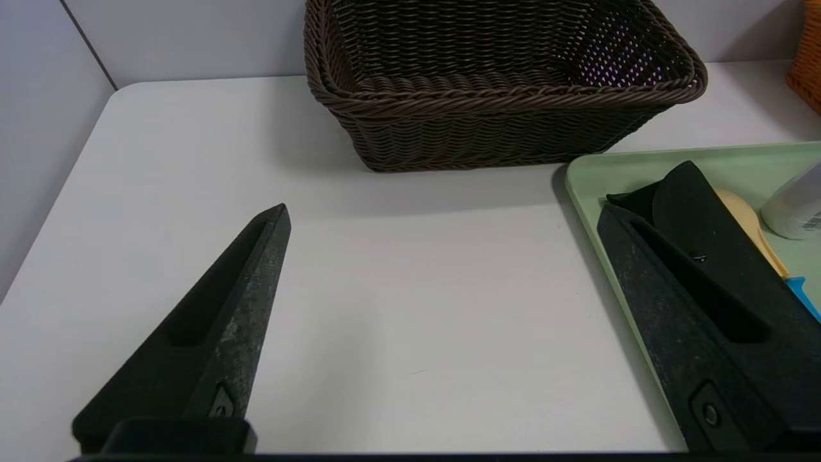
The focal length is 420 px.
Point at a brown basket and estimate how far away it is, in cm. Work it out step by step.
Position in the image: (483, 106)
Edges: (310, 85), (705, 85)
Size in pixels = 705 - 310 = 395 px
Physical size: about 28.0 cm
Distance = focal length * physical size / size in pixels = 420 * 28.0 / 395 = 29.8 cm
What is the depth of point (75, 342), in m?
0.270
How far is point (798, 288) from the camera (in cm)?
28.9
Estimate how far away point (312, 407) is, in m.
0.250
